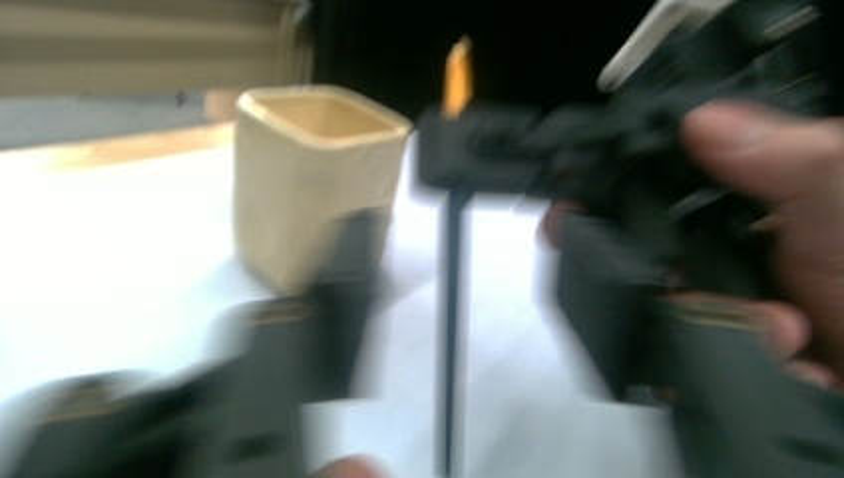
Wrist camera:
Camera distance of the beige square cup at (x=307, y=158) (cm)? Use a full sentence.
The camera sees the beige square cup at (x=307, y=158) at a depth of 22.1 centimetres.
